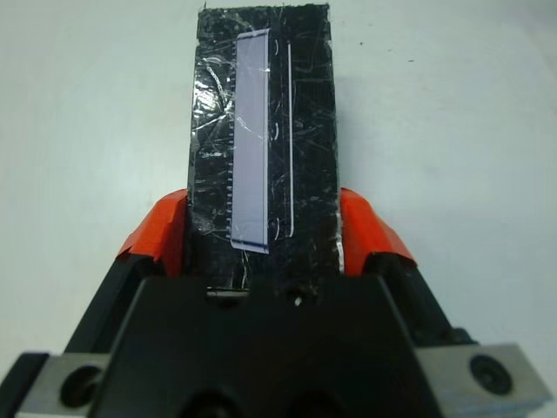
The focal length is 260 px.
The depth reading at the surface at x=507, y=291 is 4 inches.
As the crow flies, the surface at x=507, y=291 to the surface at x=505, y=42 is 7 inches.
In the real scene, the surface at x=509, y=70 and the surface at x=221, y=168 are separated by 7 inches, point to point.
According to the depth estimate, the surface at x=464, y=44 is 6 inches from the camera.
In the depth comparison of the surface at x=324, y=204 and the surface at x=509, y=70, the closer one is the surface at x=324, y=204.
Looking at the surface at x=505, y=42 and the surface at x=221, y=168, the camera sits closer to the surface at x=221, y=168.
